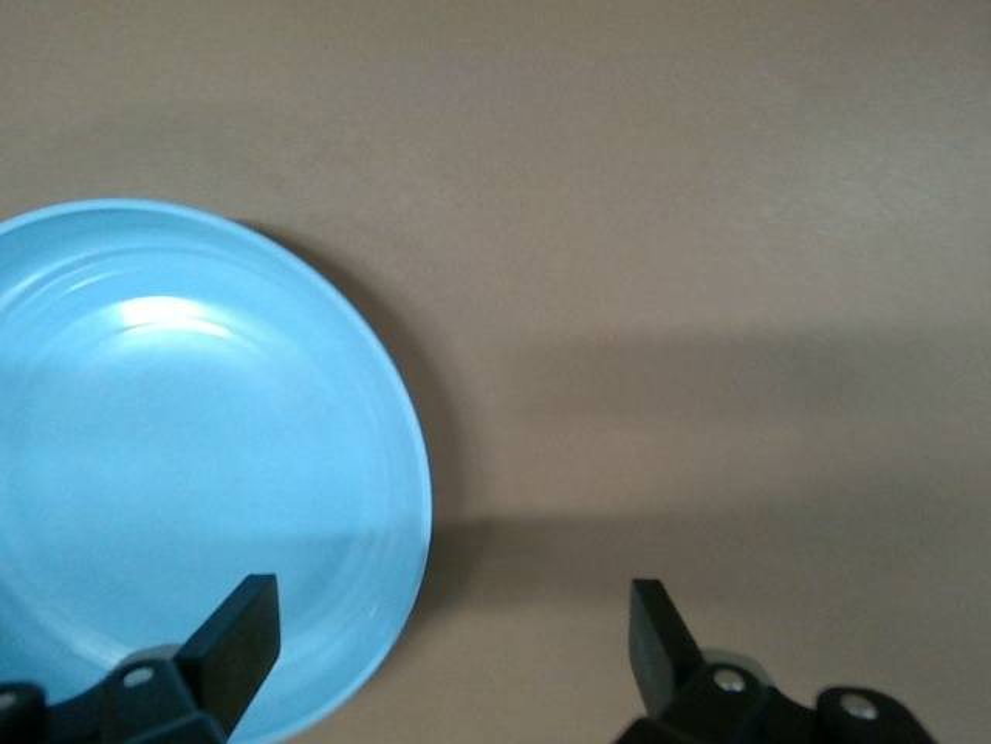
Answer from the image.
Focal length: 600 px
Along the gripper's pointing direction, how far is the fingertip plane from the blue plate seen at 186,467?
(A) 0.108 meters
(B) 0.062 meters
(B)
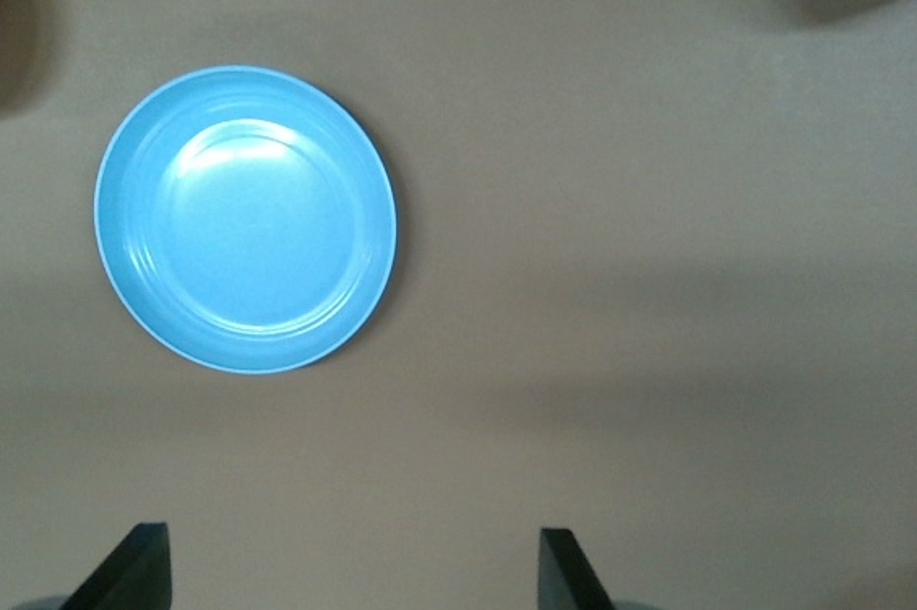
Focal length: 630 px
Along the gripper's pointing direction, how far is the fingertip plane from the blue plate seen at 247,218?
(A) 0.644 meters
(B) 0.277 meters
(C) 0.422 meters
(B)
